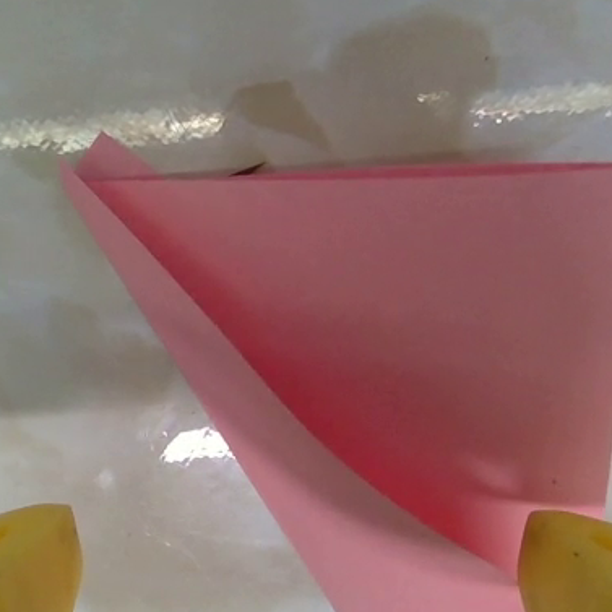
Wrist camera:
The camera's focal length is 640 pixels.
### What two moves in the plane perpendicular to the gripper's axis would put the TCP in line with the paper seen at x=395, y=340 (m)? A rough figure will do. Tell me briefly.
It's 0.02 m to the right and 0.02 m up.

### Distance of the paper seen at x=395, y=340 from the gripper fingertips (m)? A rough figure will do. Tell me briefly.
About 0.03 m.

